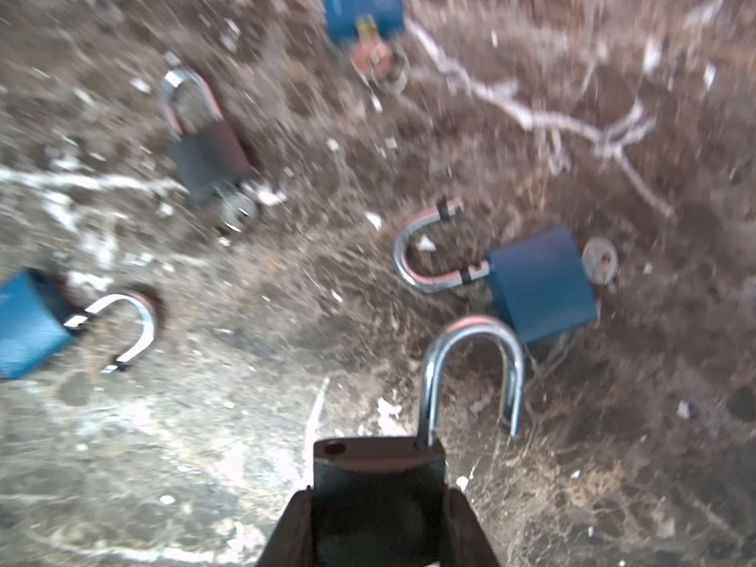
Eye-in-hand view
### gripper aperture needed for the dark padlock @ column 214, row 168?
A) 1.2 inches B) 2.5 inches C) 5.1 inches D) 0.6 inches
A

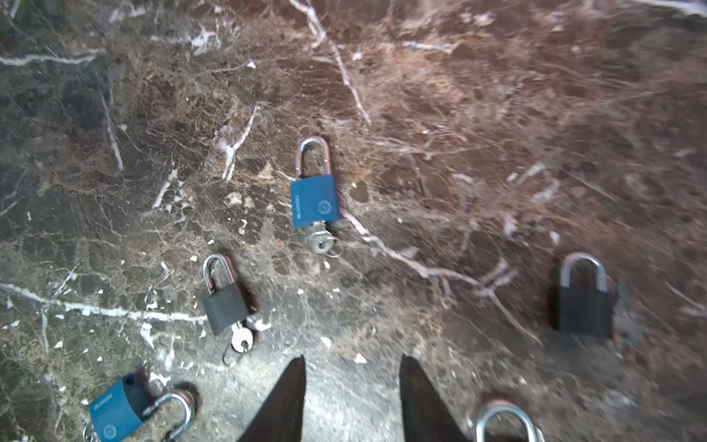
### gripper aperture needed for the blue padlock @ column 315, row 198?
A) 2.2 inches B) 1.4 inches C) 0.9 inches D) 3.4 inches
B

